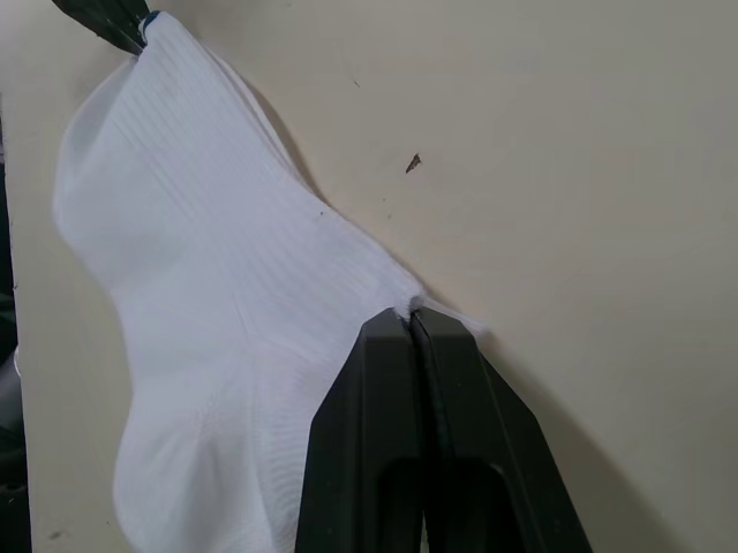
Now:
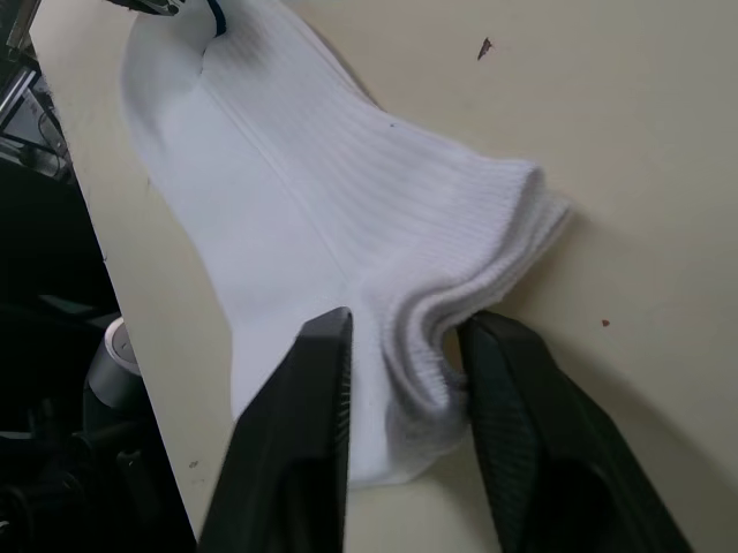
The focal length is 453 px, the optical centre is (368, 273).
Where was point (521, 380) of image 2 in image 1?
on the gripper
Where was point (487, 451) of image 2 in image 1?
on the gripper
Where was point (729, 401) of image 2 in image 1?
out of view
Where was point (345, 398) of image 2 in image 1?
on the gripper
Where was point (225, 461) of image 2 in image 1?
on the gripper
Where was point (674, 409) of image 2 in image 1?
out of view
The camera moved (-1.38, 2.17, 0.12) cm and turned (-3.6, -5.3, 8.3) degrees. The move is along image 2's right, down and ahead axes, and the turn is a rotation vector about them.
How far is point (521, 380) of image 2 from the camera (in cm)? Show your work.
In image 1: it moves with the camera, so can't triangulate
Depth ≈ 6.7 cm
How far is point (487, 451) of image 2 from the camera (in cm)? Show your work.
In image 1: it moves with the camera, so can't triangulate
Depth ≈ 7.6 cm
